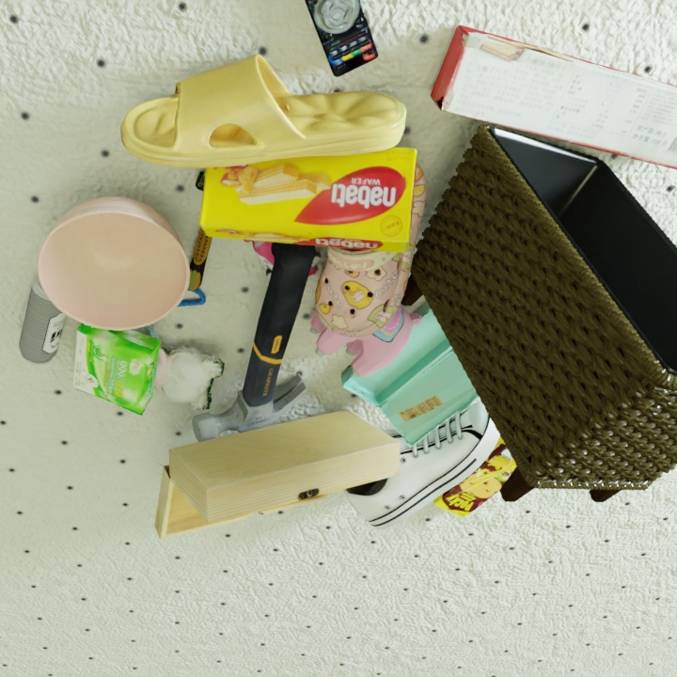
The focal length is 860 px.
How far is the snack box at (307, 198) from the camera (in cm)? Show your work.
Edges: (202, 198), (412, 198)
Physical size across the view ≈ 20.1 cm
Size in pixels = 412 − 202 = 210 px
Depth = focal length × physical size ÷ size in pixels = 860 × 20.1 ÷ 210 = 82.3 cm
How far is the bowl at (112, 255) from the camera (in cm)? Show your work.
Edges: (37, 262), (188, 262)
Physical size across the view ≈ 15.7 cm
Size in pixels = 188 − 37 = 151 px
Depth = focal length × physical size ÷ size in pixels = 860 × 15.7 ÷ 151 = 89.4 cm
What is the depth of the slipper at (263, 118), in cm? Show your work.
Edges: (121, 132), (404, 104)
Physical size across the view ≈ 25.7 cm
Size in pixels = √((404 − 121)² + (132 − 104)²) = 284 px
Depth = focal length × physical size ÷ size in pixels = 860 × 25.7 ÷ 284 = 77.8 cm
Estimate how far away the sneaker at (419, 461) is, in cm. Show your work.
Edges: (350, 503), (494, 423)
Physical size across the view ≈ 21.6 cm
Size in pixels = √((494 − 350)² + (503 − 423)²) = 165 px
Depth = focal length × physical size ÷ size in pixels = 860 × 21.6 ÷ 165 = 112.6 cm
